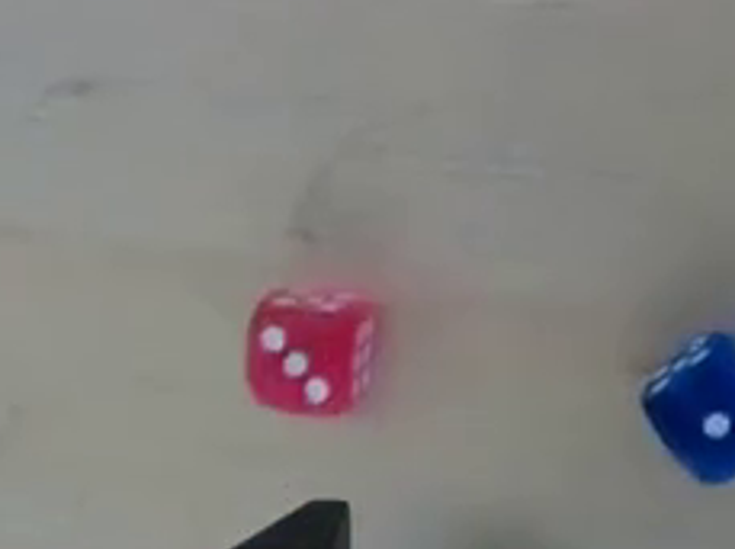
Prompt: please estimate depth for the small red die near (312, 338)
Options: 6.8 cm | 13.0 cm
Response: 13.0 cm

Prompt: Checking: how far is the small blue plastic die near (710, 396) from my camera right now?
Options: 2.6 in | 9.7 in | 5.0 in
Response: 5.0 in

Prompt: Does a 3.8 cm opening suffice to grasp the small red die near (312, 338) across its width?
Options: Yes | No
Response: Yes

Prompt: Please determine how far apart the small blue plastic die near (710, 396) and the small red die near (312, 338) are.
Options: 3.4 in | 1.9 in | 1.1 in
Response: 1.9 in

